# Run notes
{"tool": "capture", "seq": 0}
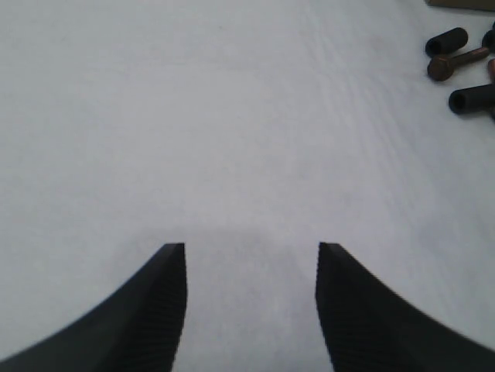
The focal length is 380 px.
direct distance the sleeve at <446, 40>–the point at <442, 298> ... 8 inches.
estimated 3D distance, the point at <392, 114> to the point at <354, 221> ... 4 inches.
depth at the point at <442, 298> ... 8 inches.
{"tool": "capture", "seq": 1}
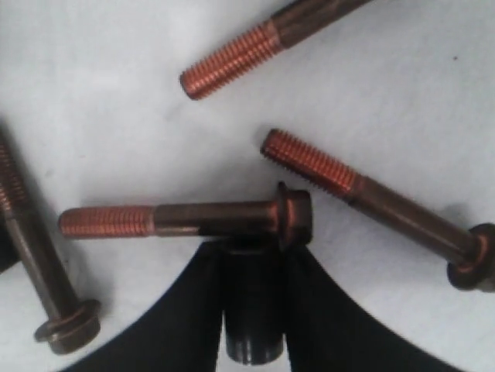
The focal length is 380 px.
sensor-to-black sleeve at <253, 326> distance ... 4 inches.
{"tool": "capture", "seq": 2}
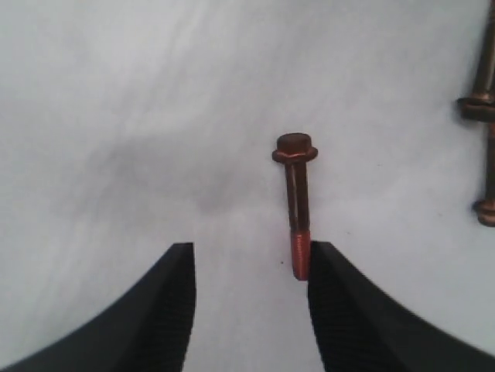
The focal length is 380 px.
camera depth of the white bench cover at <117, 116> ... 6 inches.
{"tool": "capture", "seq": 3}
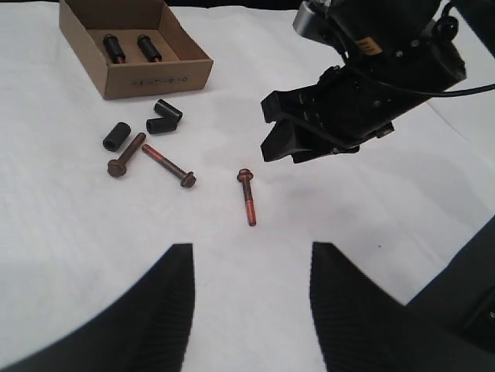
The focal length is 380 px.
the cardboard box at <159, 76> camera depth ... 19 inches.
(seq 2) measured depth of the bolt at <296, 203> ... 7 inches.
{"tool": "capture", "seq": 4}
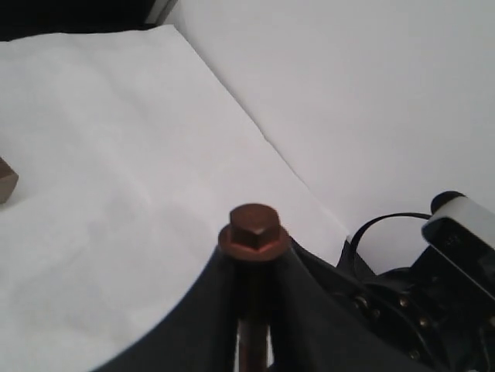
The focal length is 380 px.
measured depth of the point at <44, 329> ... 14 inches.
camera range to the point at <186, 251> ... 20 inches.
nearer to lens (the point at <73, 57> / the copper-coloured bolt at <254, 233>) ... The copper-coloured bolt at <254, 233>.
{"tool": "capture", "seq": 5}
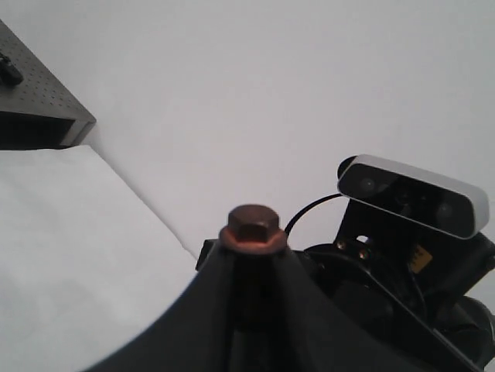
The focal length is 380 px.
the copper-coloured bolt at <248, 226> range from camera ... 4 inches.
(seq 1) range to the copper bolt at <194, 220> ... 4 inches.
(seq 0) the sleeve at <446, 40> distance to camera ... 12 inches.
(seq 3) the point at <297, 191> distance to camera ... 20 inches.
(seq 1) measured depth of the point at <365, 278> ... 5 inches.
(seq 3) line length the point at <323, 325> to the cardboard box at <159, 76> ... 17 inches.
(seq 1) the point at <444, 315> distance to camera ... 5 inches.
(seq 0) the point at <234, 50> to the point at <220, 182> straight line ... 5 inches.
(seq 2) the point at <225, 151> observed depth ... 7 inches.
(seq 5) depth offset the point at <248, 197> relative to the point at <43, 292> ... 10 inches.
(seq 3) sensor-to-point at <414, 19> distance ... 10 inches.
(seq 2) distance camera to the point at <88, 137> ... 6 inches.
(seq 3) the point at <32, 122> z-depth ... 16 inches.
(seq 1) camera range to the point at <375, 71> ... 4 inches.
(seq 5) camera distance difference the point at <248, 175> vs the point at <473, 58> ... 5 inches.
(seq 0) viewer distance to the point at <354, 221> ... 9 inches.
